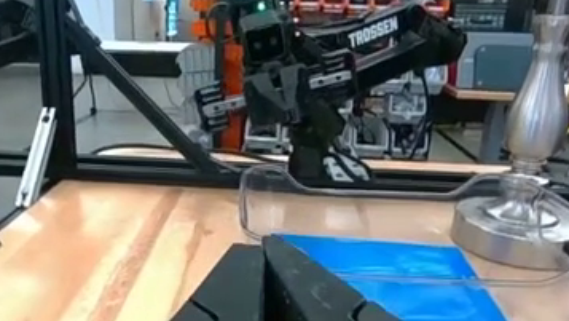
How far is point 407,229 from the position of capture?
626 mm

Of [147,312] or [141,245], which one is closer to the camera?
[147,312]

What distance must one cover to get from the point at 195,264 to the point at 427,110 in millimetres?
1773

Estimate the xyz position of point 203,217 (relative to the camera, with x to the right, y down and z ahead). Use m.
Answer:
(-0.100, 0.070, 0.625)

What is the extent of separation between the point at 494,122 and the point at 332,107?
2.02 meters

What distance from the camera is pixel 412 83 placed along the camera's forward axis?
211.8cm

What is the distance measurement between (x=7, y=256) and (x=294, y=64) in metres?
0.39

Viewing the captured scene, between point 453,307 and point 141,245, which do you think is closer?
point 453,307

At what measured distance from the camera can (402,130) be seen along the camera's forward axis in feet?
7.16

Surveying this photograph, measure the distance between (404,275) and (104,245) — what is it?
30.7cm

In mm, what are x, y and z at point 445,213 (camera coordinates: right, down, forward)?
(198, 66, 681)

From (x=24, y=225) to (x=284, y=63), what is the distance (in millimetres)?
359

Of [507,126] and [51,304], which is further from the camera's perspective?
[507,126]

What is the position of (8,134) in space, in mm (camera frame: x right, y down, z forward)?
(-1938, -181, 3411)

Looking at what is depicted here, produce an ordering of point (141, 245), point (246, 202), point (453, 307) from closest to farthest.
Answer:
point (453, 307) → point (141, 245) → point (246, 202)

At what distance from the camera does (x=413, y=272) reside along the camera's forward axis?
44.3 cm

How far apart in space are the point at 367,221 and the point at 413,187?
13.2 centimetres

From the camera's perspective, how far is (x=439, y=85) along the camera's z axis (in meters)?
2.19

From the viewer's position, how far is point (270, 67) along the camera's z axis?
1.957 ft

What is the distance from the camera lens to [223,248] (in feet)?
1.80

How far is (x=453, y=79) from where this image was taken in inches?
87.18

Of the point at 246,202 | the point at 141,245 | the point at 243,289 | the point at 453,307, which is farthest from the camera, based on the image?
the point at 246,202

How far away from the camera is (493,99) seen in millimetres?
2157
